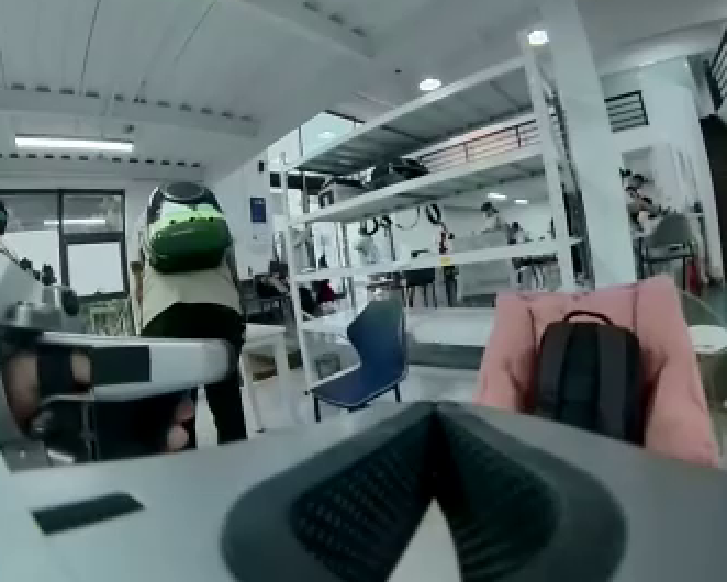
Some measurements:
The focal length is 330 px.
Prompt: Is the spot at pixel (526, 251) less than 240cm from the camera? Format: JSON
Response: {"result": true}

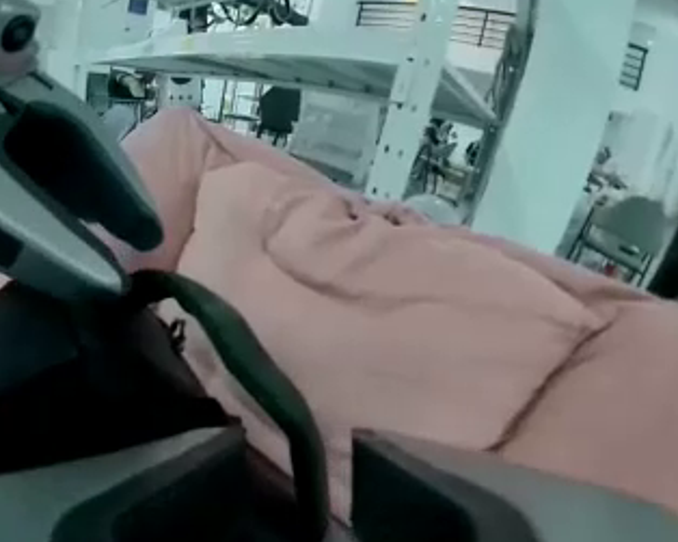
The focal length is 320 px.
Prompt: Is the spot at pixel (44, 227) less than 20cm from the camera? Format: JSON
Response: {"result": true}

